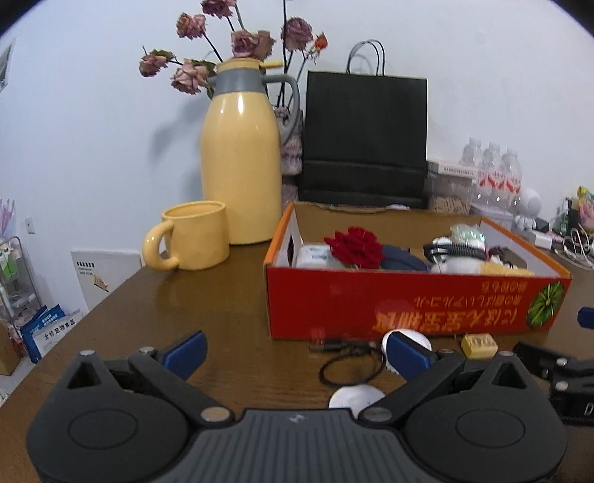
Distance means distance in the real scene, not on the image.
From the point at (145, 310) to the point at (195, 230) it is 12.3 cm.
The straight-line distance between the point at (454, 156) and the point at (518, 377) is 68.0 cm.
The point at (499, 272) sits 22.7 cm from the camera.
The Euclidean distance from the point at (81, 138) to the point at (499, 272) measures 116.7 cm.
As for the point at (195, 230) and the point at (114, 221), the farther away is the point at (114, 221).
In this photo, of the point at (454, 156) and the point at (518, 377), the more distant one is the point at (454, 156).
